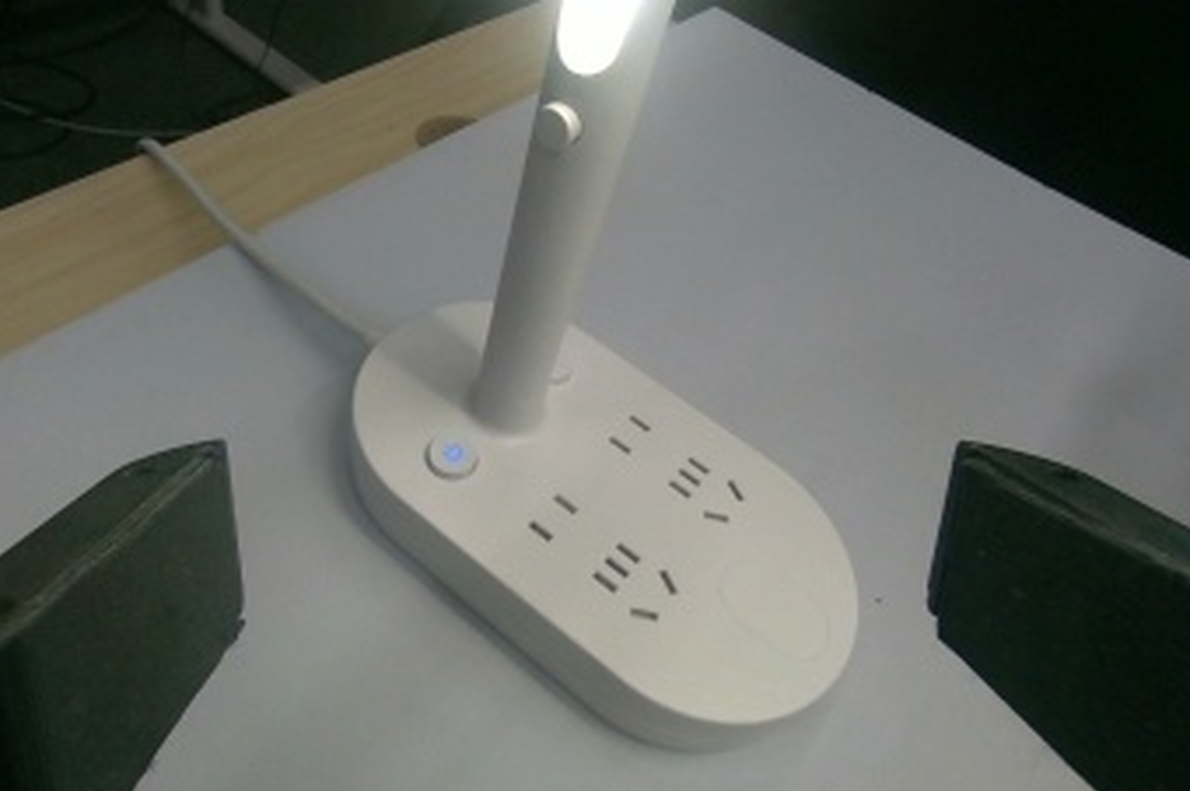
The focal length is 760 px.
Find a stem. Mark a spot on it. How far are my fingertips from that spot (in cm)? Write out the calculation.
Where the fingertips would meet: pixel (579, 470), depth ~ 11.4 cm
Stem: pixel (526, 264), depth ~ 19.4 cm
Forward = object depth - fingertip depth = 19.4 - 11.4 = 8.0 cm
Right of the fingertips ~ -0.7 cm
Down from the fingertips ~ -4.7 cm
Total distance = sqrt(forward**2 + right**2 + down**2) = sqrt(8.0**2 + (-0.7)**2 + (-4.7)**2) = 9.3 cm
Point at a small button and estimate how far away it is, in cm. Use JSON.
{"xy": [453, 460], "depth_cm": 23.6}
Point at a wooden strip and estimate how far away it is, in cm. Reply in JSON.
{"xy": [36, 264], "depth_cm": 32.6}
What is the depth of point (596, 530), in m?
0.231
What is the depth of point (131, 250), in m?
0.339
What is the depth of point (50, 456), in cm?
25.0
